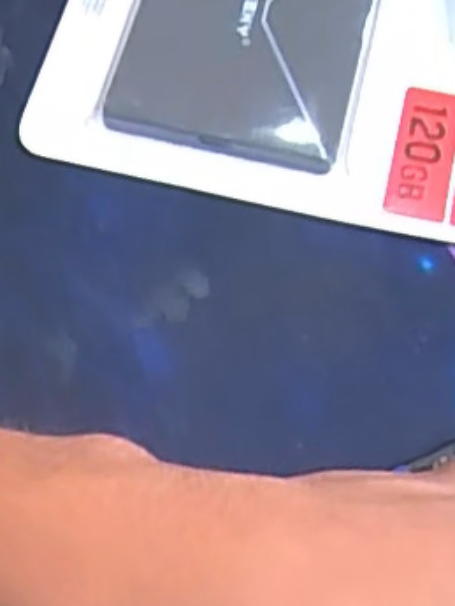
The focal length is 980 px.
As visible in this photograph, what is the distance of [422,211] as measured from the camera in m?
0.28

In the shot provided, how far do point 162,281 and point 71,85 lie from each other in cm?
7.3

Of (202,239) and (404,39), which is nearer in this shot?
(202,239)

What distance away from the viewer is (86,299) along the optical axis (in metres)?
0.27

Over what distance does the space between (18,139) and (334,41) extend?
0.10 m

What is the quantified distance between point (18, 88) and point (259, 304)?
0.334 feet

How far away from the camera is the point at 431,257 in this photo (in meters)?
0.28

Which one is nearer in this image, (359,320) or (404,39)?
(359,320)

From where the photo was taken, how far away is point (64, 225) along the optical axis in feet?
0.91

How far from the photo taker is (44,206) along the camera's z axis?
279mm

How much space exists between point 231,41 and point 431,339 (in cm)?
10.9

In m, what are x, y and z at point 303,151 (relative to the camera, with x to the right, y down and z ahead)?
(0.022, -0.044, 0.287)

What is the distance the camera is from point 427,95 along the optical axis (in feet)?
0.99

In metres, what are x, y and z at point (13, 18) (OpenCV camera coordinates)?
(-0.067, -0.089, 0.307)

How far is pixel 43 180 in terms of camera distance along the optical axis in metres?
0.28

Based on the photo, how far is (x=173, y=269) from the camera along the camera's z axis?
26.9 centimetres

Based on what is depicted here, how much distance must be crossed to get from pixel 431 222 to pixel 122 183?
0.09m

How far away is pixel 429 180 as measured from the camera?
0.29m

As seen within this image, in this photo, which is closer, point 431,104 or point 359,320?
point 359,320

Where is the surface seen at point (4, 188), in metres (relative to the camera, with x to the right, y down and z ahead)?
(-0.064, -0.033, 0.281)
